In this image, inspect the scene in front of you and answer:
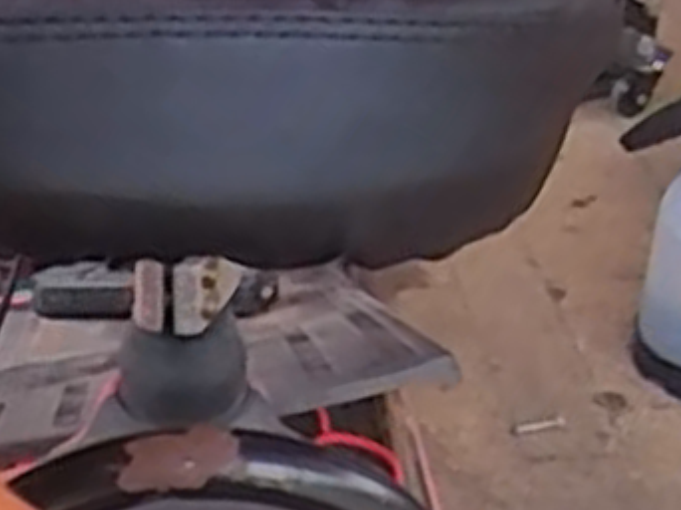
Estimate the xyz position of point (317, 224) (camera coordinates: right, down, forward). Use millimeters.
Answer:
(-5, -6, 296)

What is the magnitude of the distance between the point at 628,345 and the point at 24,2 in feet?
3.985

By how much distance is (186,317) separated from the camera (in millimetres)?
432

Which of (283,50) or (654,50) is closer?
(283,50)

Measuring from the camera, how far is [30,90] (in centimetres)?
28.1

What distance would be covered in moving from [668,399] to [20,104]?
1.173m

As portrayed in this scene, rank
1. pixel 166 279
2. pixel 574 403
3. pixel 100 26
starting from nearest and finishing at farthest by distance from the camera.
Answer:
pixel 100 26 < pixel 166 279 < pixel 574 403

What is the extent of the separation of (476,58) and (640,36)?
64.20 inches

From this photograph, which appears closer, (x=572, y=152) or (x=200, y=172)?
(x=200, y=172)

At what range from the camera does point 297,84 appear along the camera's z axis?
11.27 inches

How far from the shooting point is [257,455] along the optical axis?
351 millimetres

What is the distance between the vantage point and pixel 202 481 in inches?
13.62

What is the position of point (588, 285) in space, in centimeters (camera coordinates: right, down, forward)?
(27.0, 3.4, 154.1)

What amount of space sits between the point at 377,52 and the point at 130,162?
0.179ft

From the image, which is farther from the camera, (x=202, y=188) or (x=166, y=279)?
(x=166, y=279)

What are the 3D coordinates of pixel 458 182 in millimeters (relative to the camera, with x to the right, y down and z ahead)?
(26, -16, 309)

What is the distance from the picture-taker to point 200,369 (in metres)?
0.461

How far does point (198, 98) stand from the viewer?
284 mm

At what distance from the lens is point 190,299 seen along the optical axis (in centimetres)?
42.9

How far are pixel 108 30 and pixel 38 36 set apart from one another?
0.014 m

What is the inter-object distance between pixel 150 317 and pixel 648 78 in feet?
5.035

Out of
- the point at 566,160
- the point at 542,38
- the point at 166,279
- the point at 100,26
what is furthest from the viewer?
the point at 566,160

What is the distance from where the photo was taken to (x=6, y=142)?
284 millimetres
